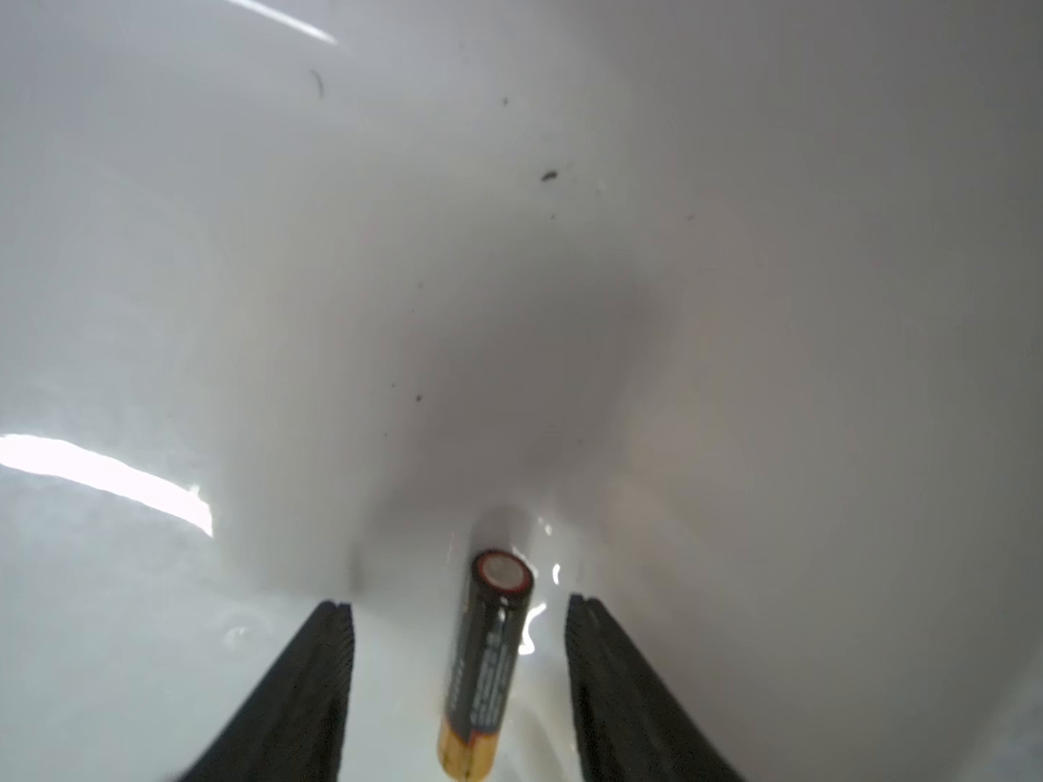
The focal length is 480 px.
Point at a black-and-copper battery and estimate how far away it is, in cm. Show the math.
Location: (497, 593)
Opposite edges: (452, 660), (512, 672)
Size in the image = sqrt((512 - 452)^2 + (672 - 660)^2) = 61 px
Physical size ≈ 1.4 cm
Depth = focal length * physical size / size in the image = 480 * 1.4 / 61 = 11.0 cm
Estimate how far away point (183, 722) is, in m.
0.10
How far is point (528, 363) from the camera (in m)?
0.10
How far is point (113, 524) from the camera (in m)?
0.08
